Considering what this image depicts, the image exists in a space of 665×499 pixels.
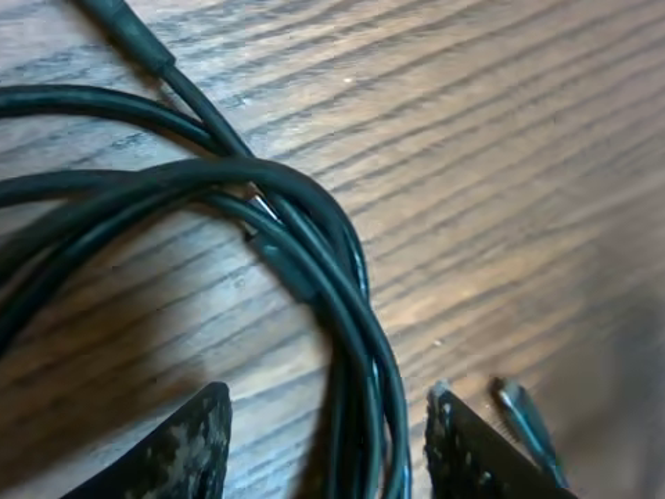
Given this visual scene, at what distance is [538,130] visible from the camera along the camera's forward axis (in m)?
0.16

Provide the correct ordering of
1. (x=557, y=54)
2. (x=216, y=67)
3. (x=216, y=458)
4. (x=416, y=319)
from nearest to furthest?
(x=216, y=458) → (x=216, y=67) → (x=416, y=319) → (x=557, y=54)

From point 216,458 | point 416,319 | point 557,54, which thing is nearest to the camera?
point 216,458

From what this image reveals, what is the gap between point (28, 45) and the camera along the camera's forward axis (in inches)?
3.66

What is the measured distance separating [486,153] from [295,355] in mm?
89

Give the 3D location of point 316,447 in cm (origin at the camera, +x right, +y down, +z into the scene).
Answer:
(-0.4, 5.4, 12.2)

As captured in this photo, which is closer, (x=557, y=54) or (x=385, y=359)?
(x=385, y=359)

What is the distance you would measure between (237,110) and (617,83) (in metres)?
0.15

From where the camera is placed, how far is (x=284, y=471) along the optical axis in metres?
0.12

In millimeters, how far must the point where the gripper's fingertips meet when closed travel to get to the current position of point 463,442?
33

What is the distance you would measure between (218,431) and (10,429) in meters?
0.05

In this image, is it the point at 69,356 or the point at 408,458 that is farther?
the point at 408,458

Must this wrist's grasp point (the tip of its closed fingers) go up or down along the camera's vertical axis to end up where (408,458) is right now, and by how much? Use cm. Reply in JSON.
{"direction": "down", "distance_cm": 2.6}

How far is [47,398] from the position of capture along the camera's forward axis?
95 mm

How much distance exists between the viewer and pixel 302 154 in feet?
0.39

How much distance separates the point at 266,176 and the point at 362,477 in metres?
0.09

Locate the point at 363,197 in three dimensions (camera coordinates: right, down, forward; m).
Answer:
(0.009, -0.015, 0.127)

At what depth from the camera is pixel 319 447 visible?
123 mm

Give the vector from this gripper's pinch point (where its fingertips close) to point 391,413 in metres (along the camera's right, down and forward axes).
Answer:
(0.017, 0.012, 0.030)

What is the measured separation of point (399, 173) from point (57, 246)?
0.09m

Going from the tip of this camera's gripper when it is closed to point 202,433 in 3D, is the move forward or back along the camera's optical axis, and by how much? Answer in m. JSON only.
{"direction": "back", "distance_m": 0.019}

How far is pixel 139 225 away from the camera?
0.336 ft

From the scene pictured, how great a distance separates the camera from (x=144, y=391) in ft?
0.34

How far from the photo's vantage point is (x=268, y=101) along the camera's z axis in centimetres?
11.5

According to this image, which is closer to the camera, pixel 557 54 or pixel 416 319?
pixel 416 319

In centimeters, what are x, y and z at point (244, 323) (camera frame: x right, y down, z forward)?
(-2.2, 1.9, 11.3)

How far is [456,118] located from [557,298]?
0.250ft
